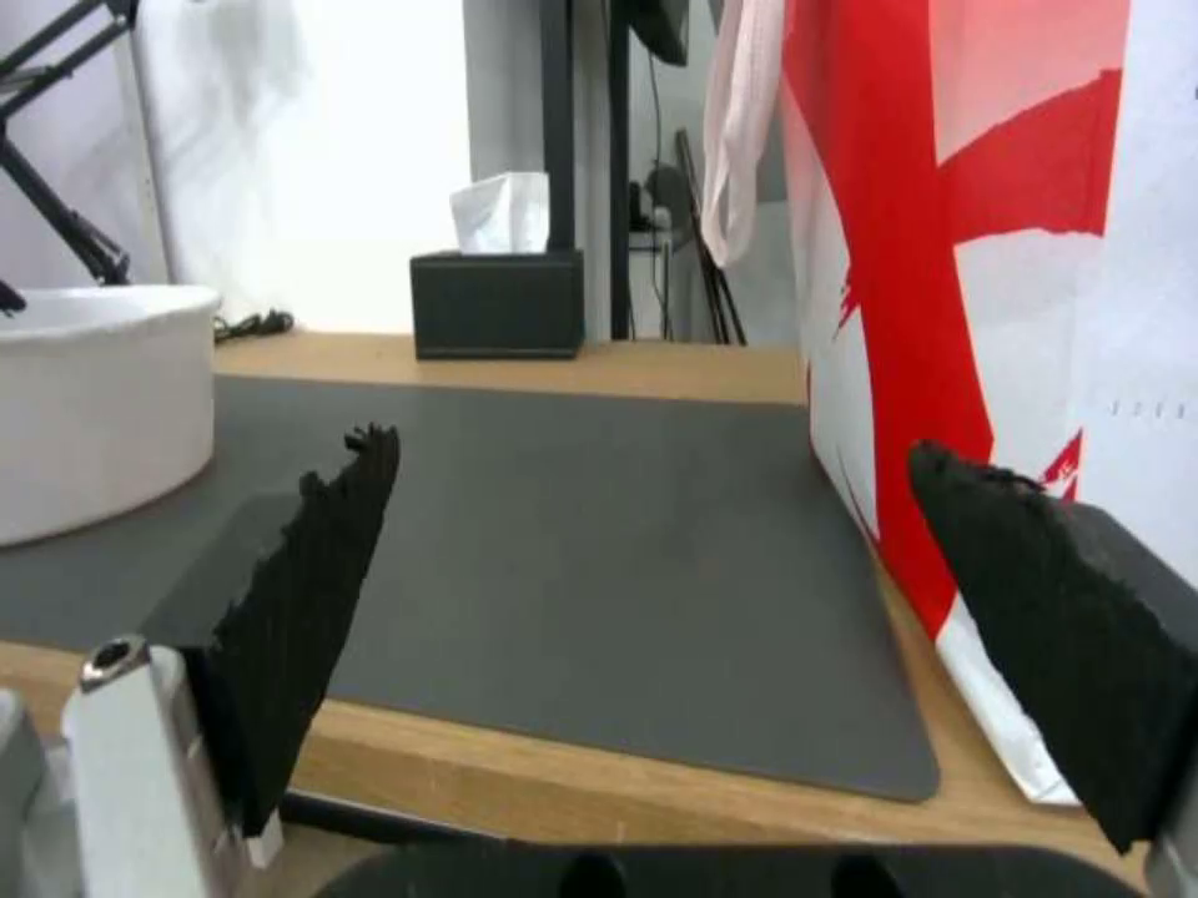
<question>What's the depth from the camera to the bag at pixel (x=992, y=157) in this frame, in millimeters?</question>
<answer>175</answer>
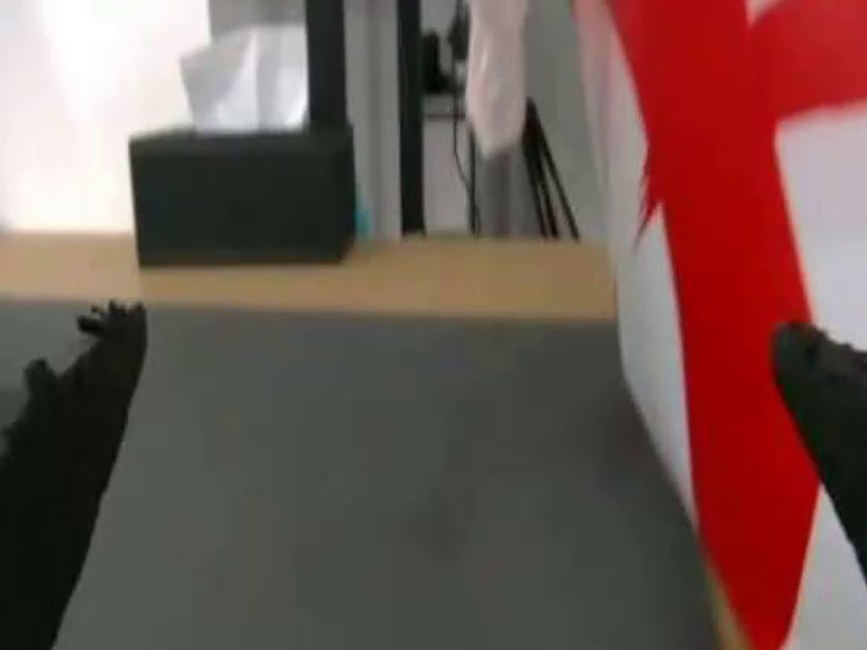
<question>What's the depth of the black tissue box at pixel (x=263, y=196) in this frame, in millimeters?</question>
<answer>717</answer>
